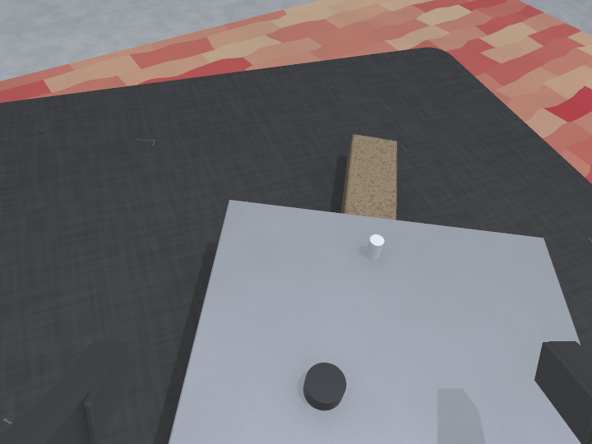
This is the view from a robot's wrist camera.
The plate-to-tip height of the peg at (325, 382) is 0.006 meters.
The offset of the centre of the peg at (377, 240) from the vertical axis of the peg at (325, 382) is 0.056 meters.
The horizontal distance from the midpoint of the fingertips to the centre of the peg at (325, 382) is 0.006 meters.
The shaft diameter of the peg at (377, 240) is 0.005 meters.
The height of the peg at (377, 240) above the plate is 0.008 meters.
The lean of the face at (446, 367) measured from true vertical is 90°.
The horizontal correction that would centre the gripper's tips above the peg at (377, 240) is 0.062 meters.
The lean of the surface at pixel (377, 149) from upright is 90°.
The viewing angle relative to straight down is 41°.
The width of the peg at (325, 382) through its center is 0.012 meters.
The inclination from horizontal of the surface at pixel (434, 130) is 0°.
